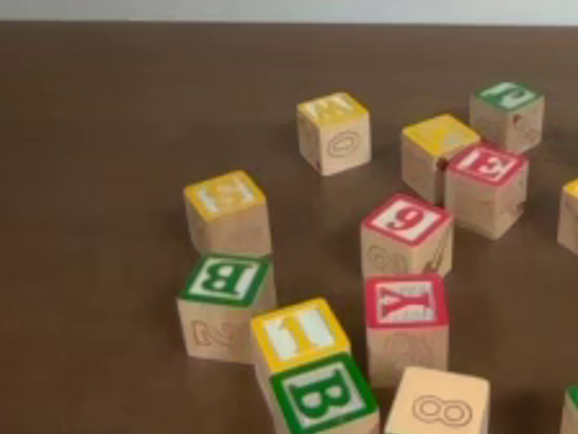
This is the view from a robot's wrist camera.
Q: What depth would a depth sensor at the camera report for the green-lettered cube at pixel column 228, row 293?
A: 329 millimetres
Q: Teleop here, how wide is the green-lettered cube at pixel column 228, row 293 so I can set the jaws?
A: 35 millimetres
